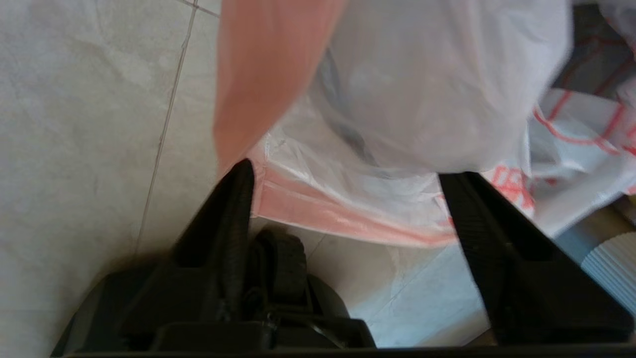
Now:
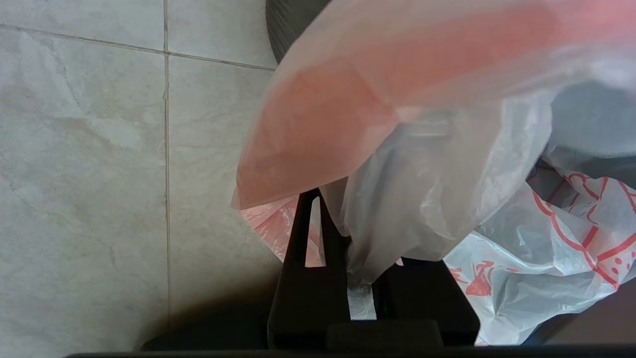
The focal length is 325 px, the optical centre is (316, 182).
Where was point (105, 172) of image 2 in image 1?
[109, 103]
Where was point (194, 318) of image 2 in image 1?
[157, 263]
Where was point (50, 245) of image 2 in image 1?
[39, 160]
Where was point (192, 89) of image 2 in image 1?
[210, 45]
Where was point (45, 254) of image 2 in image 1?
[31, 168]
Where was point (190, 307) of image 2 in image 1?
[156, 251]
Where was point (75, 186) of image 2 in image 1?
[78, 108]
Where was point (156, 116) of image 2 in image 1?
[171, 62]
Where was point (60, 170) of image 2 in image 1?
[67, 90]
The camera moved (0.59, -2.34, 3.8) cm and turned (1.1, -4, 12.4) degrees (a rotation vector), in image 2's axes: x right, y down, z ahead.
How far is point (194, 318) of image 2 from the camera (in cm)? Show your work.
In image 1: (157, 263)
Lens distortion: small
With the camera's turn undone = (157, 263) rotated by (-1.1, 4, -12.4) degrees = (204, 296)
Disparity in y = 296 − 318 = -22 px
Pixels from centre = 296 − 182 = 114 px
Depth = (focal length × move down − pixels from centre × move ahead) ÷ disparity = (325 × (-2.34) − 114 × 3.8) ÷ (-22) = (-760.5 − 433.2) ÷ (-22) = -1193.7 ÷ (-22) = 54.3 cm
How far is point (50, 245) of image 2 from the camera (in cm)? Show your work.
In image 1: (39, 160)
Lens distortion: small
With the camera's turn undone = (39, 160) rotated by (-1.1, 4, -12.4) degrees = (78, 222)
Disparity in x = 78 − 50 = 28 px
Pixels from centre = 78 − 316 = -238 px
Depth = (focal length × move right − pixels from centre × move ahead) ÷ disparity = (325 × 0.59 − (-238) × 3.8) ÷ 28 = (191.75 − (-904.4)) ÷ 28 = 1096.15 ÷ 28 = 39.1 cm
